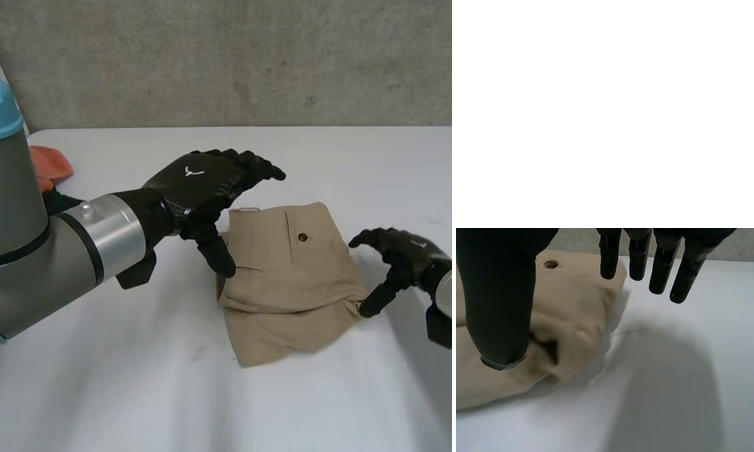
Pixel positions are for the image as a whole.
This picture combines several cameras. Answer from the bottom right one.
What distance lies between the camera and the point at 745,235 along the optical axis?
498mm

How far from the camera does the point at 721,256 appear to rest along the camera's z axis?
541mm

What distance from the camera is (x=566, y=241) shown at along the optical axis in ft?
2.37

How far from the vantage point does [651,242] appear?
60.0cm

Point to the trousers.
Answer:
[568,326]

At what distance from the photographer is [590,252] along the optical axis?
0.71 meters

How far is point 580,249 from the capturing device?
0.72m
